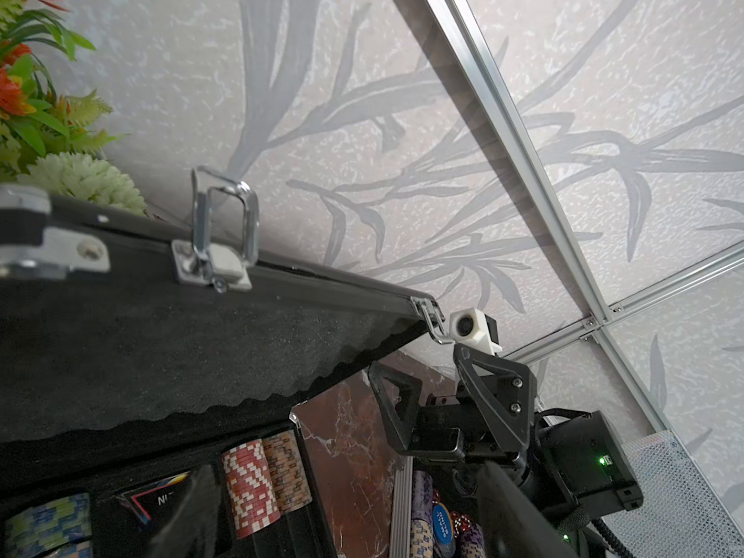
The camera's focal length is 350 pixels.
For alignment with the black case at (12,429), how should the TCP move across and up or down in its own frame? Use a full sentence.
In the gripper's frame, pointing the fingers straight at the black case at (12,429) calls for a shift of 19.4 cm left and 6.7 cm down.
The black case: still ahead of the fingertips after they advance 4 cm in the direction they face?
yes
